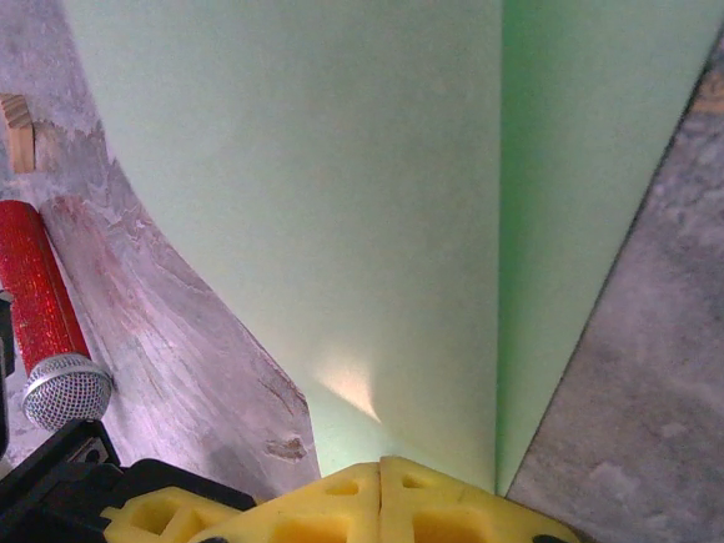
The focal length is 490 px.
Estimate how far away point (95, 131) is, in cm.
21.3
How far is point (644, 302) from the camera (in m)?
0.052
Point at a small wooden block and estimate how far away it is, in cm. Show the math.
Pixel: (13, 102)
Edge pixels: (12, 94), (26, 172)
Size in the image = sqrt((26 - 12)**2 + (172 - 94)**2) = 79 px
Real size ~ 6.0 cm
Depth = focal length * real size / size in the image = 490 * 6.0 / 79 = 37.2 cm
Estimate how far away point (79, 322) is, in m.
0.397
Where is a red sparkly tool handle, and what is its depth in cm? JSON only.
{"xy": [48, 331], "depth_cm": 33.5}
